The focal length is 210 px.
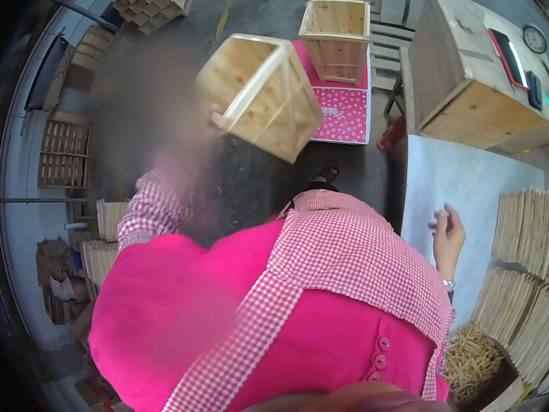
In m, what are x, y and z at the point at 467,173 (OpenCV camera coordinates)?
(0.661, -0.105, 0.492)

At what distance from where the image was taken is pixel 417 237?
1.836 feet

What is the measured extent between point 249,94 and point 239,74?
8.81 inches

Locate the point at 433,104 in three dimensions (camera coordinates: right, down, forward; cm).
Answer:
(40.5, -26.1, 38.2)

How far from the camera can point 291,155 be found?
69.9cm

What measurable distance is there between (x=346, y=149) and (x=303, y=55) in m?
0.658

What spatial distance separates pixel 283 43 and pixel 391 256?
1.478 feet

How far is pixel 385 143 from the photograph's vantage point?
3.568 feet

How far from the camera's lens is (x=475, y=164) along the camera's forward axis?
0.473 metres

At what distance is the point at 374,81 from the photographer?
1.159 m

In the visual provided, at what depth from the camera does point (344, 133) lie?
0.884 meters

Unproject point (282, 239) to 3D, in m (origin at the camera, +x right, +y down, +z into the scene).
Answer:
(0.007, 0.031, 0.191)

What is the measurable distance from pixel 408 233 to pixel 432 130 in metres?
0.343

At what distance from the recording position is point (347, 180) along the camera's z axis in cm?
125.9

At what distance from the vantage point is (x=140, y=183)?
12.78 inches

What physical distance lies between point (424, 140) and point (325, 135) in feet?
1.511

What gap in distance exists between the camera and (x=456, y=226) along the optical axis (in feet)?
0.962

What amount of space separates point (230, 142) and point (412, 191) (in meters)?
1.293

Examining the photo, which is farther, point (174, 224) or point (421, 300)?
point (174, 224)
